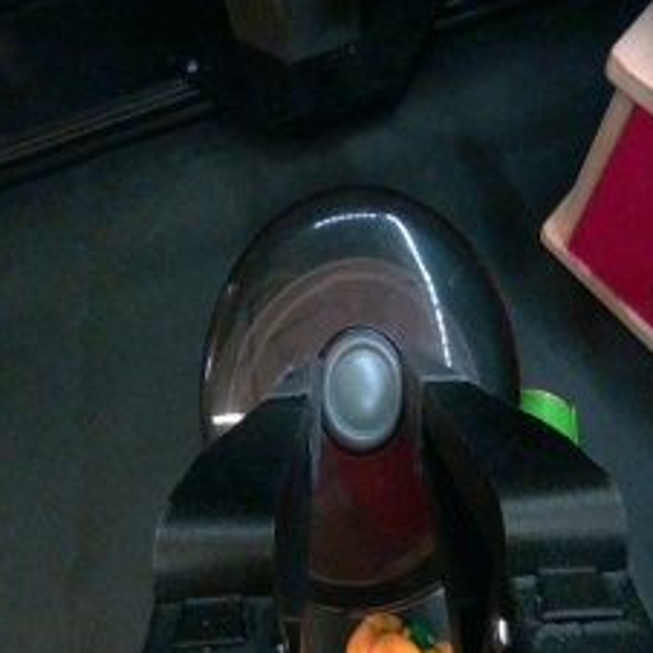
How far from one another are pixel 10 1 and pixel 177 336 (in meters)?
0.35

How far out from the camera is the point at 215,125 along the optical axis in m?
0.35

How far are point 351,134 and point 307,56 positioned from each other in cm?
5.2

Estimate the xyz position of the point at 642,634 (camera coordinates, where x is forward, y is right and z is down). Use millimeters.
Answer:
(64, 46, 33)

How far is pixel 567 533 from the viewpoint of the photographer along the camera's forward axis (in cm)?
7.0

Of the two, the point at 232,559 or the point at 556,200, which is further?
the point at 556,200

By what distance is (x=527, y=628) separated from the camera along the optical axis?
0.07 meters

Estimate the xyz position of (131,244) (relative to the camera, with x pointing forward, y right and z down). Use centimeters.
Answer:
(32.2, -13.7, -4.4)

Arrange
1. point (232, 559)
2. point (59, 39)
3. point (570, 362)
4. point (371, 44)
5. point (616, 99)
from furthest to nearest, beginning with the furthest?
point (59, 39), point (371, 44), point (570, 362), point (616, 99), point (232, 559)

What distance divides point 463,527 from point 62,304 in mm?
297

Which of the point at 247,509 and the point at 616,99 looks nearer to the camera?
the point at 247,509

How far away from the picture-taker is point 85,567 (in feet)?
0.82

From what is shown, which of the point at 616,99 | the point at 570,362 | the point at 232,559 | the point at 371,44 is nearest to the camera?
the point at 232,559

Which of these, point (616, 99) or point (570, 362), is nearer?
point (616, 99)

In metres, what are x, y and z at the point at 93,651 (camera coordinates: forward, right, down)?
(0.235, -0.119, 0.124)

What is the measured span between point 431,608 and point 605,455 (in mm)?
113

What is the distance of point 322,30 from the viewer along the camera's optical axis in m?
0.32

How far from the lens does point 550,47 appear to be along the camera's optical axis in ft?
1.14

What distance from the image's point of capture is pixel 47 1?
43.7 cm

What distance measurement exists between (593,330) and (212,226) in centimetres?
25.1

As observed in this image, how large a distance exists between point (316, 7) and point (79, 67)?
22.3 centimetres

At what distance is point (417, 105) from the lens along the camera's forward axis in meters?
0.34

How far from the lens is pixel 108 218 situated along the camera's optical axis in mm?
333
